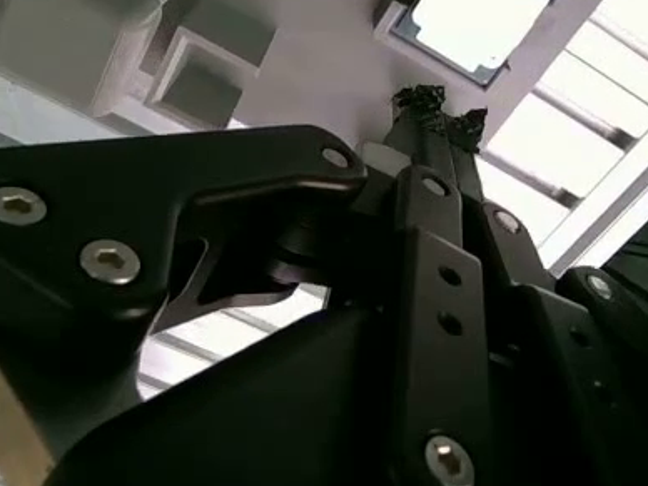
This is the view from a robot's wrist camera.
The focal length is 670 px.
Depth reading at the point at (339, 346) (mm)?
Answer: I'd estimate 83 mm.
Looking at this photo, what's the depth of the point at (480, 348) (mm)?
Answer: The camera is 82 mm from the point at (480, 348).
How far is it from the point at (119, 124) over to the point at (184, 146) (mm)?
Answer: Estimated: 237 mm.
Is it the case that the point at (448, 394) lies farther from the camera than the point at (119, 124)? (Y/N)
Answer: N
